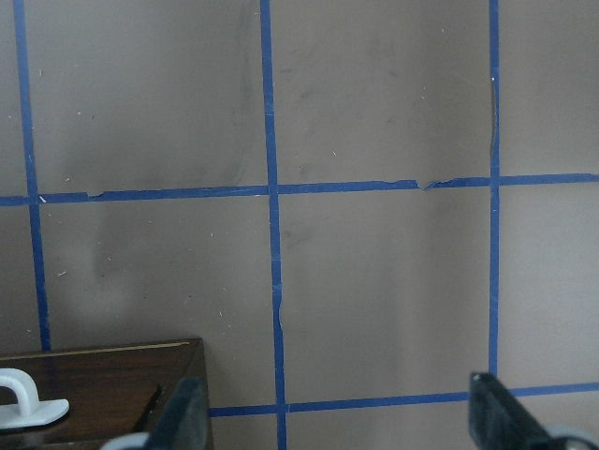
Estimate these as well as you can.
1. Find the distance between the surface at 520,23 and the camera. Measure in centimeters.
Maybe 45.4 cm.
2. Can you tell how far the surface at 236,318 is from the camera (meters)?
0.467 m, roughly.
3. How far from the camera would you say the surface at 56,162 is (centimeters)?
44.1 cm from the camera.
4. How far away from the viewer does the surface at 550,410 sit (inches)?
Close to 19.6 in.
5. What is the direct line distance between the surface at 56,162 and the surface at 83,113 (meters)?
About 0.057 m apart.
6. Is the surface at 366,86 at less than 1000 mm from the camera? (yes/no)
yes
